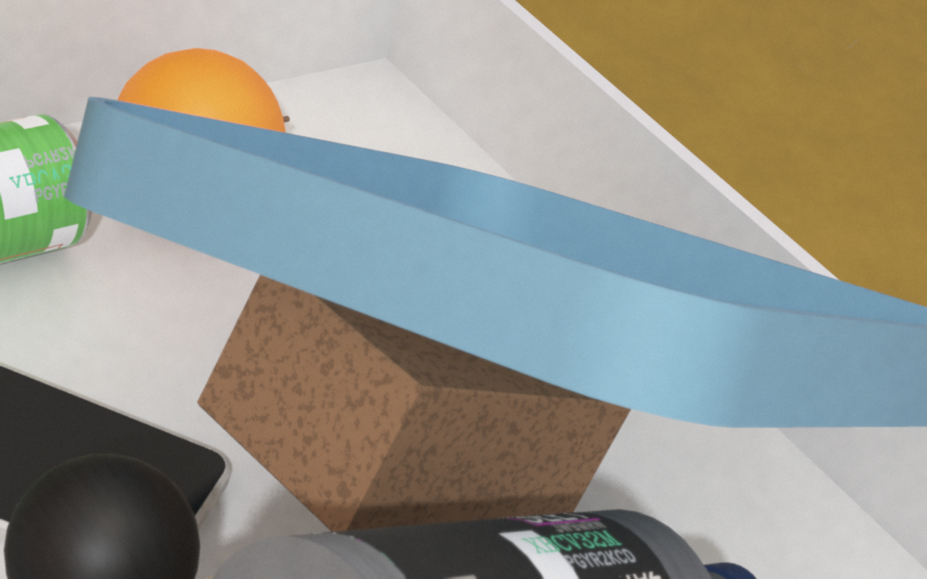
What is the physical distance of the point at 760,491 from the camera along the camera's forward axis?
0.755 metres

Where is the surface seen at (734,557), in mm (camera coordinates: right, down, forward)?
(101, 100, 723)

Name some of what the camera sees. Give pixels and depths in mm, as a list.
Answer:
- tray [512,279]: 494 mm

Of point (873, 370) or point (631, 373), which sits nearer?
point (631, 373)

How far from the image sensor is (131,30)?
32.72 inches

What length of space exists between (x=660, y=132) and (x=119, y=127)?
0.971ft

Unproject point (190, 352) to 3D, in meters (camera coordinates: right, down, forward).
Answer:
(-0.105, 0.024, 0.745)

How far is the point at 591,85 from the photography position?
82.7 centimetres

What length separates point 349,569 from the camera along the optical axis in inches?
17.82

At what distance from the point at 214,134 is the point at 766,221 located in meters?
0.236

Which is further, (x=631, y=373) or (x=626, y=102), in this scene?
(x=626, y=102)

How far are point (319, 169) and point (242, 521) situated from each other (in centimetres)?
12.9

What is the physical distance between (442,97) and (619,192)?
12.4 centimetres

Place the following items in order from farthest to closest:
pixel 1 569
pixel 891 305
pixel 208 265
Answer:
pixel 208 265
pixel 891 305
pixel 1 569

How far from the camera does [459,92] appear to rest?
2.958ft

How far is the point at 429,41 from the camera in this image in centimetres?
91.1

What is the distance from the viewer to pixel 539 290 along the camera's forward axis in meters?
0.489

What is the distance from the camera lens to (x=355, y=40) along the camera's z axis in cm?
92.1
